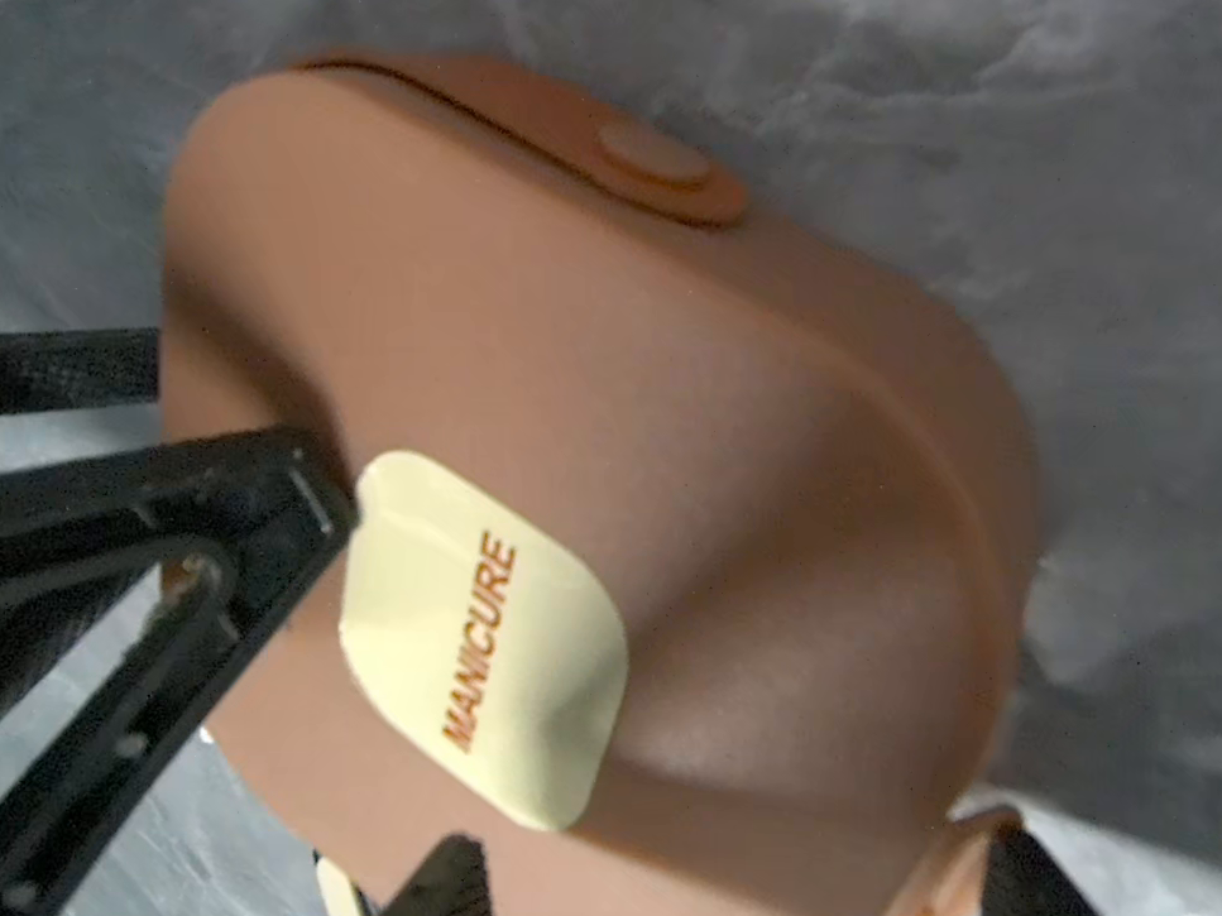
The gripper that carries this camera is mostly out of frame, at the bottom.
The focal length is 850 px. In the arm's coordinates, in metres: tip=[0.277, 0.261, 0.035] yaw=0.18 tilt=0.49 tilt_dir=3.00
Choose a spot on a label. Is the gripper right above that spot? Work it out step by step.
Label: pixel (483, 637)
Where the gripper would land: (696, 890)
Error right in the image ≈ -0.026 m
Error up in the image ≈ 0.025 m
Image right, in the arm's axes = (cos(yaw), sin(yaw)) = (cos(0.18), sin(0.18)) = (0.984, 0.179)
Image up, in the arm's axes = (-sin(yaw), cos(yaw)) = (-0.179, 0.984)
Move = error right * image right + error up * image up = -0.026 * (0.984, 0.179) + 0.025 * (-0.179, 0.984) = (-0.030, 0.020) m
Goal = tip + move = (0.277, 0.261) + (-0.030, 0.020) = (0.247, 0.281) m
Length of the move = sqrt((-0.030)^2 + 0.020^2) = 0.036 m
Lined up (within 0.02 m)? 0.036 >= 0.02, so no
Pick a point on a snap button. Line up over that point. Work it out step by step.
Snap button: pixel (647, 159)
Where the gripper would land: (696, 890)
Error right in the image ≈ -0.011 m
Error up in the image ≈ 0.073 m
Image right, in the arm's axes = (cos(yaw), sin(yaw)) = (cos(0.18), sin(0.18)) = (0.984, 0.179)
Image up, in the arm's axes = (-sin(yaw), cos(yaw)) = (-0.179, 0.984)
Move = error right * image right + error up * image up = -0.011 * (0.984, 0.179) + 0.073 * (-0.179, 0.984) = (-0.024, 0.070) m
Goal = tip + move = (0.277, 0.261) + (-0.024, 0.070) = (0.253, 0.331) m
Length of the move = sqrt((-0.024)^2 + 0.070^2) = 0.074 m
Lined up before moving (within 0.02 m)? 0.074 >= 0.02, so no
